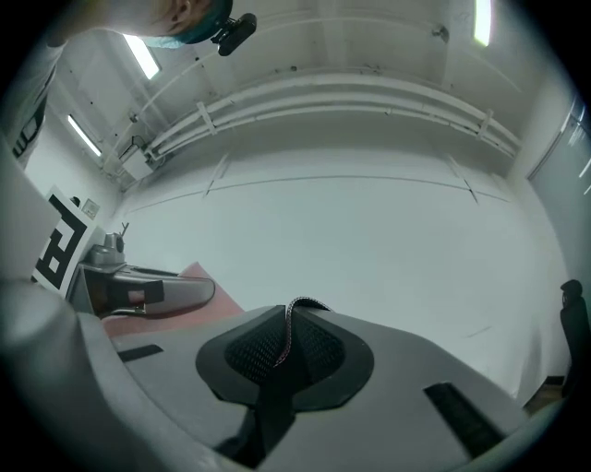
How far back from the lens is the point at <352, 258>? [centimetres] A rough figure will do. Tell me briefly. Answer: Looks like 66 cm.
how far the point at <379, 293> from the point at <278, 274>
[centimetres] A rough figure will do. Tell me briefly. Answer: approx 49 cm
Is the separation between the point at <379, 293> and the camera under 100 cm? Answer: Yes.
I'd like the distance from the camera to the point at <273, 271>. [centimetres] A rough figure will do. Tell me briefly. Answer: Maybe 70 cm.
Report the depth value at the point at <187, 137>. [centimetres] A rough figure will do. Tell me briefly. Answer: Estimated at 117 cm.
